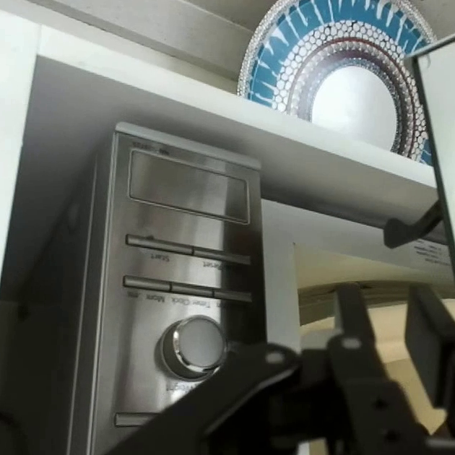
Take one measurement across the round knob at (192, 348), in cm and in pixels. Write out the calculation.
True size ≈ 2.9 cm
Edge pixels: (164, 360), (223, 336)
Size in pixels = √((223 − 164)² + (360 − 336)²) = 64 px
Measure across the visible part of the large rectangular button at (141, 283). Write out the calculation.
True size ≈ 2.2 cm
Edge pixels: (122, 281), (170, 287)
Size in pixels = √((170 − 122)² + (287 − 281)²) = 48 px
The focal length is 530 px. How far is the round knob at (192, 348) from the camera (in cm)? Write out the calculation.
Depth = focal length × true size / size in pixels = 530 × 2.9 / 64 = 24.0 cm
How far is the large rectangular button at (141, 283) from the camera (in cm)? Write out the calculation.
Depth = focal length × true size / size in pixels = 530 × 2.2 / 48 = 24.3 cm
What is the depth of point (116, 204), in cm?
26.1
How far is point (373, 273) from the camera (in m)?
0.425
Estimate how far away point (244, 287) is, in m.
0.284
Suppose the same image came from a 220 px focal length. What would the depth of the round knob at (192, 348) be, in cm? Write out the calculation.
Depth = focal length × true size / size in pixels = 220 × 2.9 / 64 = 10.0 cm
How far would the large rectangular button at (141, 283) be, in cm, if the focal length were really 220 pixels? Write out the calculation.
Depth = focal length × true size / size in pixels = 220 × 2.2 / 48 = 10.1 cm
